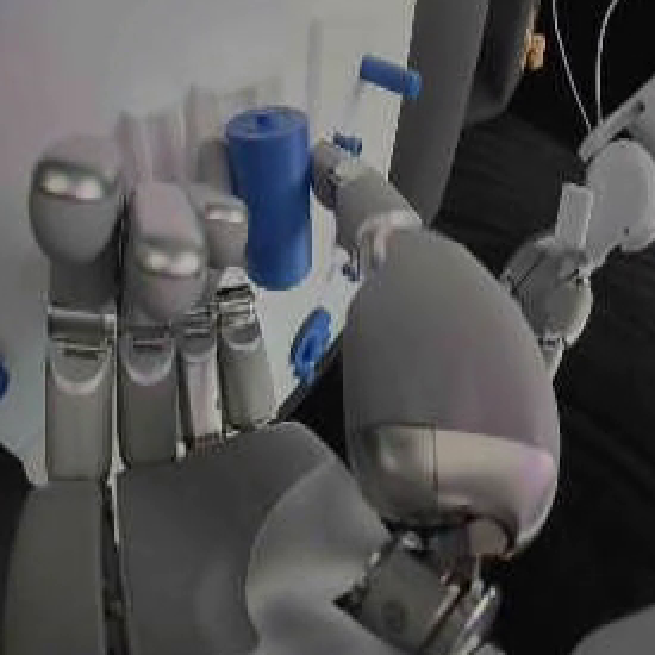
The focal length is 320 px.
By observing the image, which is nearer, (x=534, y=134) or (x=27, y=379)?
(x=27, y=379)

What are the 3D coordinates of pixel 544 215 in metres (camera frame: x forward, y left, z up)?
(1.498, -1.193, 0.417)

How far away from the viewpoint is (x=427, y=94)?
352mm

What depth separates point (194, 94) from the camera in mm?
112

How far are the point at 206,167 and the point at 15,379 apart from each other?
125 mm

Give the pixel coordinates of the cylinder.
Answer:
[270, 194]

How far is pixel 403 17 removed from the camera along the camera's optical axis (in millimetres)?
217

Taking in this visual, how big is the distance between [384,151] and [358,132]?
7.8 cm

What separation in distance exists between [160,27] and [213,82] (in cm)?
3.4

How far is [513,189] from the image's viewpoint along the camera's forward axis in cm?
157.9

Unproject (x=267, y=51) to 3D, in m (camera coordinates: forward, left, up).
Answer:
(0.130, 0.027, 0.108)

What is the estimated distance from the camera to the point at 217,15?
0.10 meters

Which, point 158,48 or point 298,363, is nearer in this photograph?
point 158,48

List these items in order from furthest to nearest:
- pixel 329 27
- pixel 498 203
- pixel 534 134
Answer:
pixel 534 134
pixel 498 203
pixel 329 27

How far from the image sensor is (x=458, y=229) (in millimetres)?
1351

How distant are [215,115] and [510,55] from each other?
137.4 cm

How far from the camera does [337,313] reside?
0.41 metres

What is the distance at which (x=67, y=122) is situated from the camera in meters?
0.07
